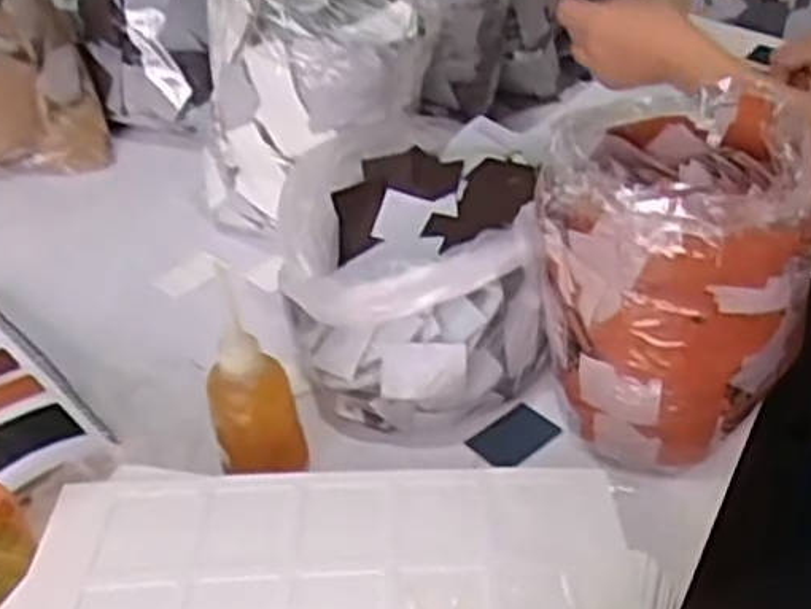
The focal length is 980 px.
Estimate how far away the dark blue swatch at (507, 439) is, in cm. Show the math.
Endpoints: (481, 459), (545, 416)
Real size ≈ 6.1 cm
Size in pixels = sqrt((545 - 481)^2 + (459 - 416)^2) = 77 px
Depth = focal length * real size / size in pixels = 980 * 6.1 / 77 = 77.6 cm
